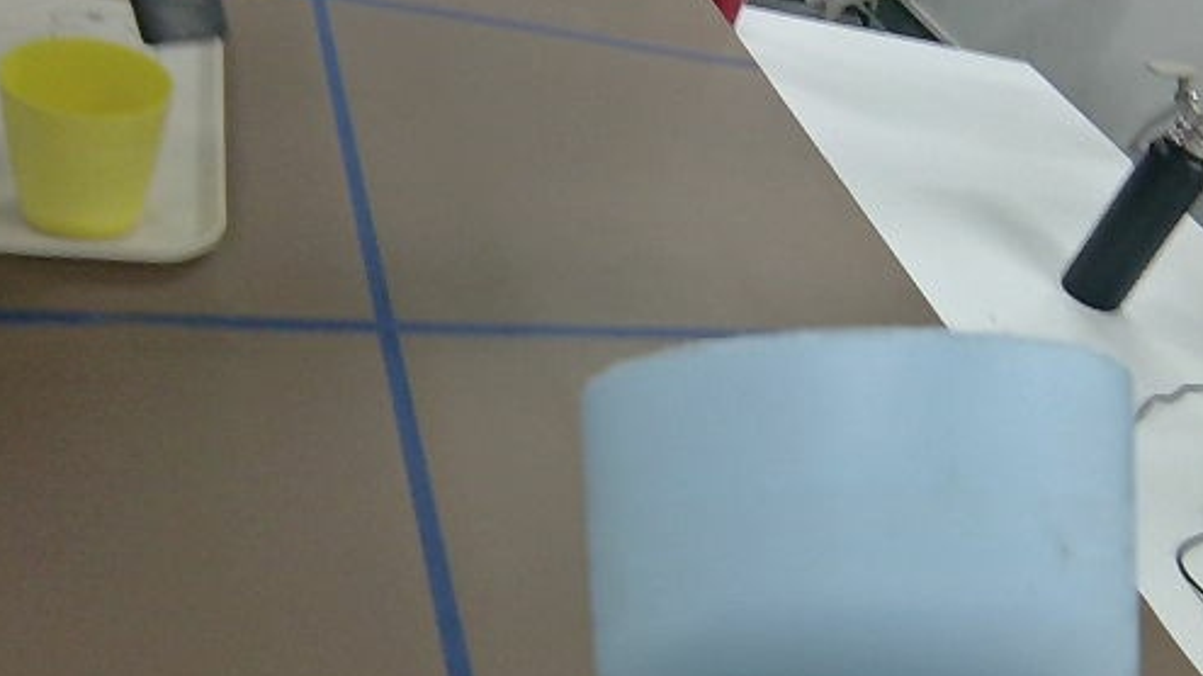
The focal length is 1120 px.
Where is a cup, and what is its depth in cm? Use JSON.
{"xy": [76, 137], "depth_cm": 52.7}
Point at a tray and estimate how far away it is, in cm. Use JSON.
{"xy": [40, 1], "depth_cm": 73.3}
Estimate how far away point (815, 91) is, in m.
1.348
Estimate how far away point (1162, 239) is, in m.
1.116
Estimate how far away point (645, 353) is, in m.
0.673
